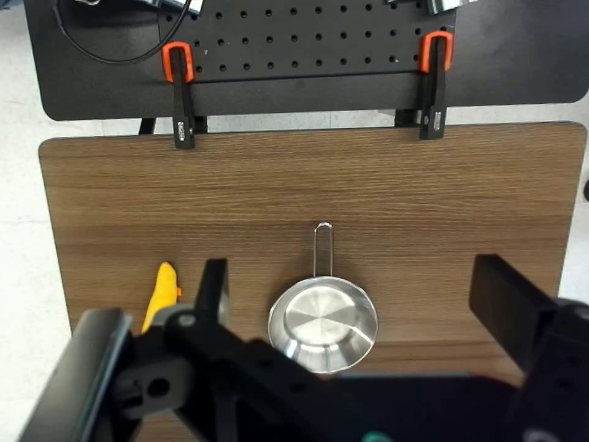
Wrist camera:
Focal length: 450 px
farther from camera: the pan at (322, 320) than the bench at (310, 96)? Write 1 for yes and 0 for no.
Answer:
1
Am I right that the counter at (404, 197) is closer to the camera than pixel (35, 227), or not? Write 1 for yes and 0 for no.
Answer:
1
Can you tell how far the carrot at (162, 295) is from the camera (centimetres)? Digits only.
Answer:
51.6
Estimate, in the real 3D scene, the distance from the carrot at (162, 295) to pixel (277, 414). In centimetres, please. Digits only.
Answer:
46.4
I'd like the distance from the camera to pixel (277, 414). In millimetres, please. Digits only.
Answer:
81
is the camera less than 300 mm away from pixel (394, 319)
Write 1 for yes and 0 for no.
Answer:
0
